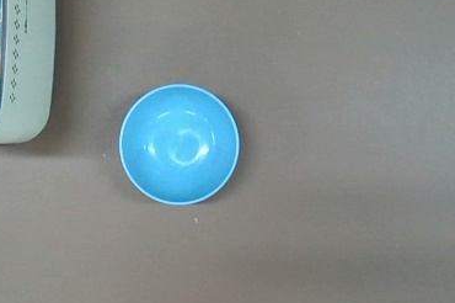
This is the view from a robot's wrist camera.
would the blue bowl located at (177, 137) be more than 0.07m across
yes
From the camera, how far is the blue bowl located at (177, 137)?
57.3cm, roughly.
